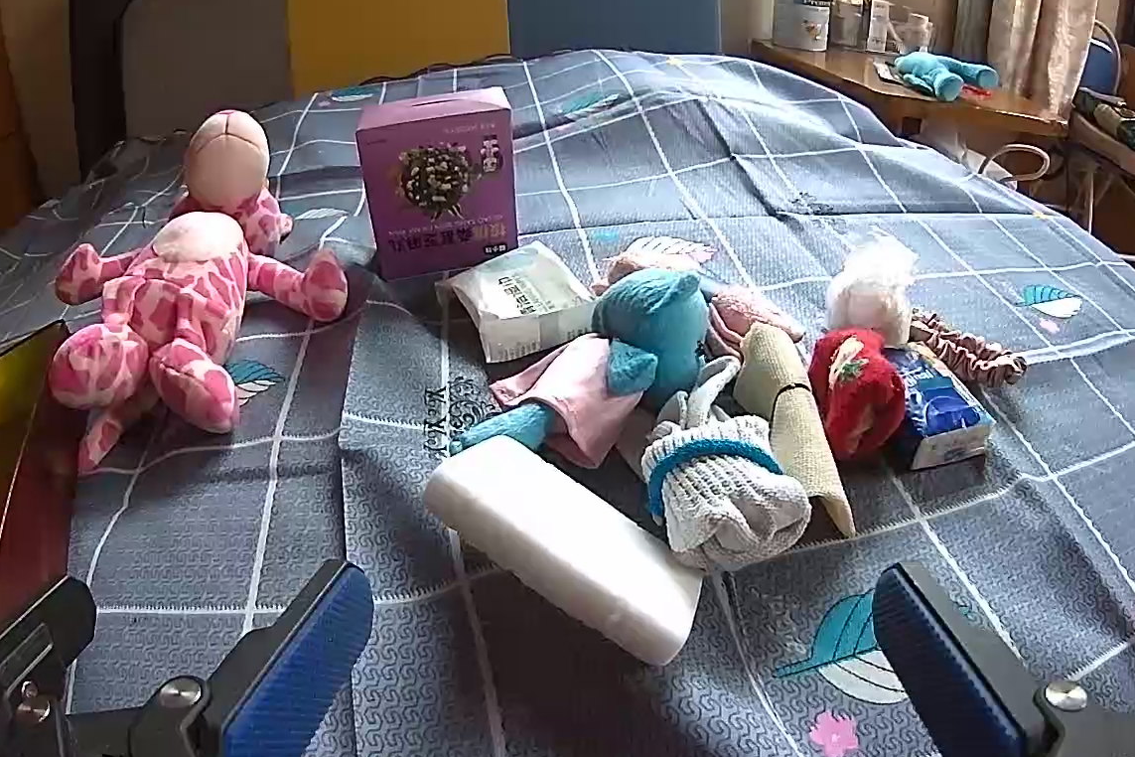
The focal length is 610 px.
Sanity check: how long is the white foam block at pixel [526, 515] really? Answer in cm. roughly 9.6 centimetres
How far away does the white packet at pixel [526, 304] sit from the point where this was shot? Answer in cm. roughly 36.0 centimetres
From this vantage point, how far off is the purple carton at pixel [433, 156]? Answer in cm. roughly 36.1 centimetres
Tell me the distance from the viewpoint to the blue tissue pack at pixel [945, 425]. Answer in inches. roughly 10.5 inches
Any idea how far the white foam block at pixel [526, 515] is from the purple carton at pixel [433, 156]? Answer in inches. roughly 10.6 inches
